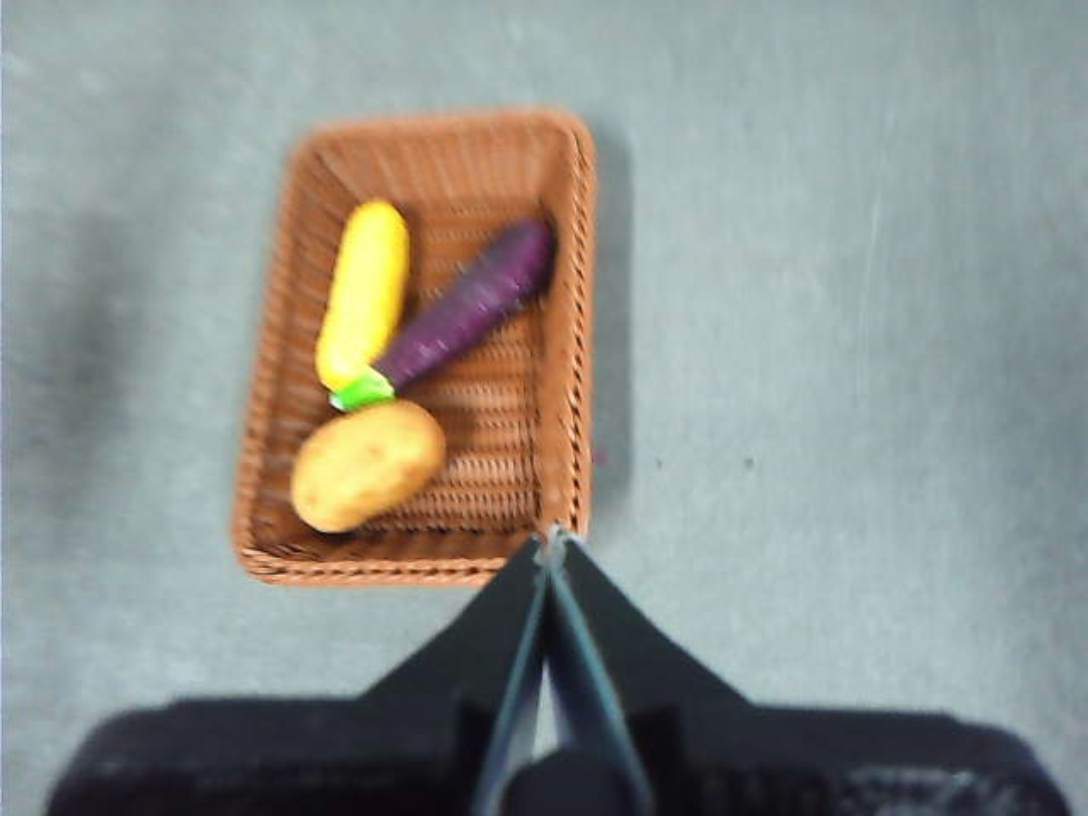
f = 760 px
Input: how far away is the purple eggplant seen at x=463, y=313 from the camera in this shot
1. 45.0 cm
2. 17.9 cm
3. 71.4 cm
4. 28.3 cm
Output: 1
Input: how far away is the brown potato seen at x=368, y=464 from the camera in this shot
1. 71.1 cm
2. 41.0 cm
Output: 2
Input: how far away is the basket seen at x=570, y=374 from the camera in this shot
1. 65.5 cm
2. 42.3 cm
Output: 2
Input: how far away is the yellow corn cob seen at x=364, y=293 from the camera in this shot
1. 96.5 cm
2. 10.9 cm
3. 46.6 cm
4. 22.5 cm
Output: 3
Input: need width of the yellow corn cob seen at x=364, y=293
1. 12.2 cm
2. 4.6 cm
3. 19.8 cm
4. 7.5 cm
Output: 2
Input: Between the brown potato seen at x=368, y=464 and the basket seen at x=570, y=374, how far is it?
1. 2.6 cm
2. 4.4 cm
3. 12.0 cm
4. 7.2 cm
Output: 3
